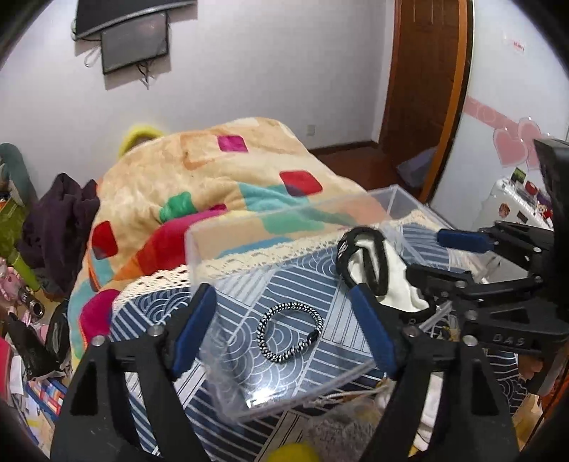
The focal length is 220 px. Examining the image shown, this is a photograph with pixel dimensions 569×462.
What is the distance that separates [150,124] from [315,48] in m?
1.271

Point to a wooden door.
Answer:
(423, 88)

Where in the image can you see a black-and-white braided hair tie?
(290, 330)

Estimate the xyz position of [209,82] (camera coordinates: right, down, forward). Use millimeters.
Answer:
(-462, -911, 1064)

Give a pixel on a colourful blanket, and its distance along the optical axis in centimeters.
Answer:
[213, 177], 49.9 centimeters

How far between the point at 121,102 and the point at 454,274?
1.491 meters

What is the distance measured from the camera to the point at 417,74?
128.2 cm

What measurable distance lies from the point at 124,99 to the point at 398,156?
7.586ft

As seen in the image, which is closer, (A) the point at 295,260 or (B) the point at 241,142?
(A) the point at 295,260

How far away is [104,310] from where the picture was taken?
290mm

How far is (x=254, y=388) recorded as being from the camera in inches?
5.87

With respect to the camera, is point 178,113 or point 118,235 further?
point 178,113

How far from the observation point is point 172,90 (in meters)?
0.979

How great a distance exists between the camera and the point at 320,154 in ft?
6.283

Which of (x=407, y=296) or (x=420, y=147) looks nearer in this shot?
(x=407, y=296)

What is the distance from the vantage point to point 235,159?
552mm

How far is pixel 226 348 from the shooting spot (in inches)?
6.88

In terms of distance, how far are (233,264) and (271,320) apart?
0.274ft

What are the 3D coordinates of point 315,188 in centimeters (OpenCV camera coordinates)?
(7.6, -10.2, 52.0)

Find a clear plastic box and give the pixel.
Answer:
(284, 216)

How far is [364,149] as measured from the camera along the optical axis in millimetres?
2128
